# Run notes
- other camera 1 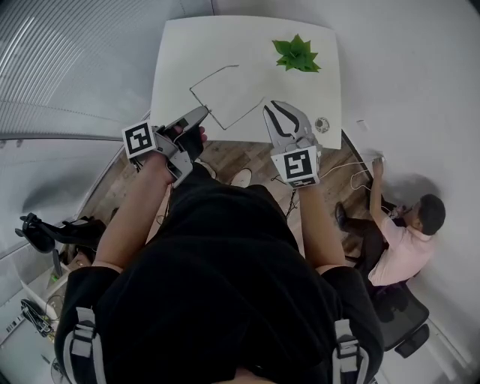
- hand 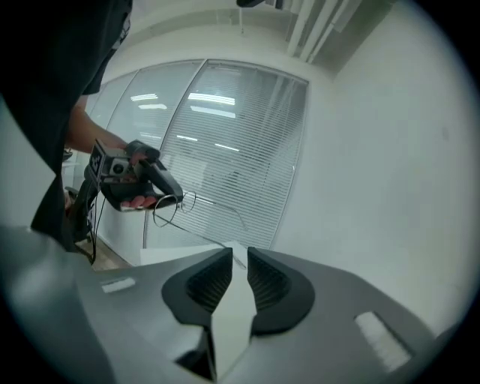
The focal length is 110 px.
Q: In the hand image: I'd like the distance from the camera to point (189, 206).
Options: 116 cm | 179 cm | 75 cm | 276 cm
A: 75 cm
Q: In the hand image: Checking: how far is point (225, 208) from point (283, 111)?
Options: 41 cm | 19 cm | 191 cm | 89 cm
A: 89 cm
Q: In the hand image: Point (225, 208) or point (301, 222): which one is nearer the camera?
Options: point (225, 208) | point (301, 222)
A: point (301, 222)
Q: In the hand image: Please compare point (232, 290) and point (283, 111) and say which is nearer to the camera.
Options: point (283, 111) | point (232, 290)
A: point (232, 290)
